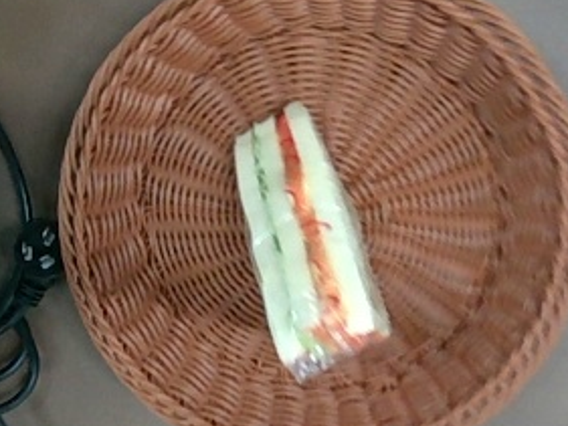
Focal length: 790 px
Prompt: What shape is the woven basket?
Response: The basket is round.

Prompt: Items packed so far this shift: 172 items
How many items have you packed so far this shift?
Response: I have packed 172 items so far this shift.

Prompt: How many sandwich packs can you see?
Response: Just one.

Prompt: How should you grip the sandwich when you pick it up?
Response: Grip it gently by its sides so the soft bread isn't squashed.

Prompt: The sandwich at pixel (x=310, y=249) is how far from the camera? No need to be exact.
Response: Approximately 393 millimeters.

